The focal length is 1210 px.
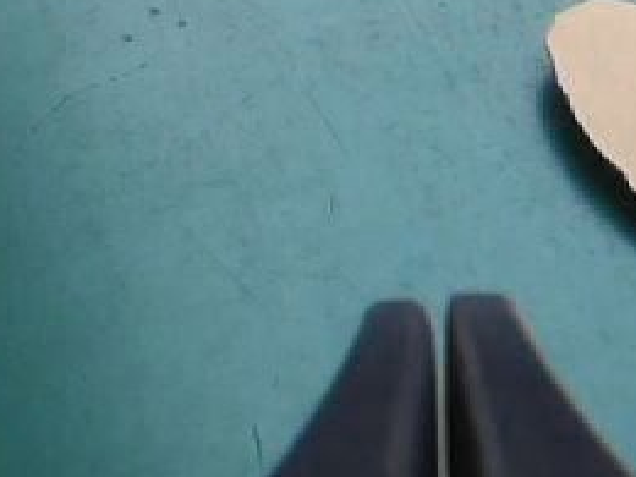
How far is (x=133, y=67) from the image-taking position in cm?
36.7

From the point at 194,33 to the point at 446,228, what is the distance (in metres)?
0.11

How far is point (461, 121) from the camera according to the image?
0.35 metres

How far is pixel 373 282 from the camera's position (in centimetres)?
32.0

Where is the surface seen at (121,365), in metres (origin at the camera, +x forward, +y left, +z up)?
(0.311, 0.048, -0.030)

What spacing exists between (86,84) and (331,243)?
94 millimetres

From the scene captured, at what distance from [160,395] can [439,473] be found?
20.2 centimetres

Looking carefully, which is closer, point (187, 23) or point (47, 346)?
point (47, 346)

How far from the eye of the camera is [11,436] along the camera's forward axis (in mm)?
302

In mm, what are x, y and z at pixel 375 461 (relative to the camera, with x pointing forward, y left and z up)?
(89, -4, -16)

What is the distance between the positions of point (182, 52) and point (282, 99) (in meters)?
0.04

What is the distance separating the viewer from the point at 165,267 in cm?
32.6

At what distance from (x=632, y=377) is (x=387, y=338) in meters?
0.21

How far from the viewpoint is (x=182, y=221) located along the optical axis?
33.4 cm

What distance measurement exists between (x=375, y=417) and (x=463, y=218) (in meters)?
0.24

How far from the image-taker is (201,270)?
32.5 cm

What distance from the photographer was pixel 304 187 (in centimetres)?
33.8

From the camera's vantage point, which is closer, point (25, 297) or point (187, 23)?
point (25, 297)

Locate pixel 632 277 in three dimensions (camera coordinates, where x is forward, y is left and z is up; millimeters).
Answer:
(317, -82, -11)

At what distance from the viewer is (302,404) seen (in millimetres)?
302
